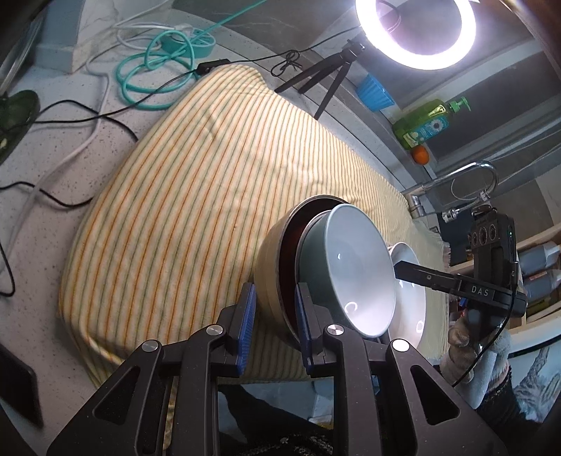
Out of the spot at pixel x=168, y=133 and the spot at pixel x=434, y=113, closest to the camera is the spot at pixel x=168, y=133.
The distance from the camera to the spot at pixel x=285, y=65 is 321 mm.
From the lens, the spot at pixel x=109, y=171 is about 168 mm away.
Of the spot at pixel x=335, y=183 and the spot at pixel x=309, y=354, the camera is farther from the spot at pixel x=335, y=183.
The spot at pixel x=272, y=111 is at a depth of 298 mm.
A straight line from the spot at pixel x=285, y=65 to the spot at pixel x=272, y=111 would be 135 mm long.
